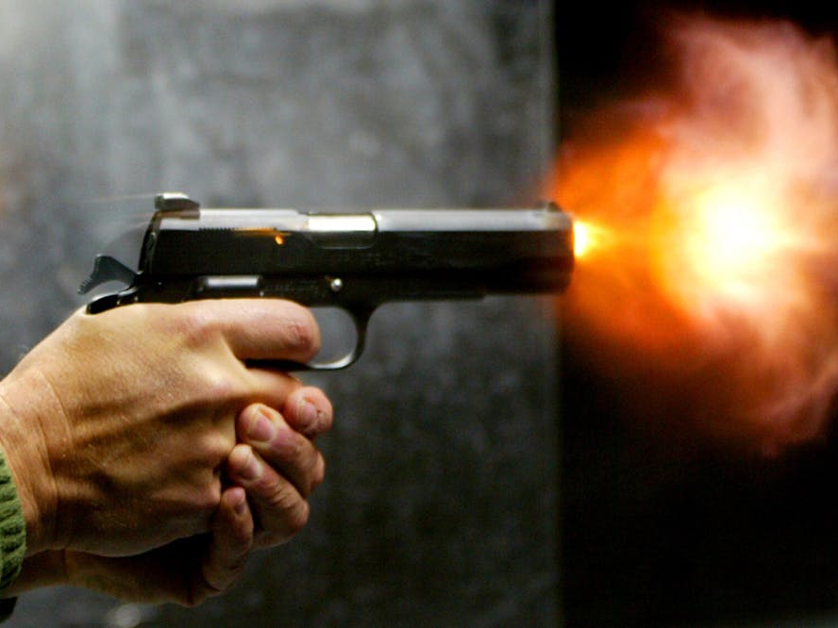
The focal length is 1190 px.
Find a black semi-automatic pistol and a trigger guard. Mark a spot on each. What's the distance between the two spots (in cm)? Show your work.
Black semi-automatic pistol: pixel (339, 256), depth ≈ 52.6 cm
Trigger guard: pixel (356, 351), depth ≈ 53.5 cm
Offset across the image ≈ 4.2 cm
Depth offset = 53.5 - 52.6 = 0.9 cm
Total distance = √(offset across the image² + depth offset²) = √(4.2² + 0.9²) = 4.3 cm
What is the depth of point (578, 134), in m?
0.680
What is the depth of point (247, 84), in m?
0.658
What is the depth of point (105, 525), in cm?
46.0
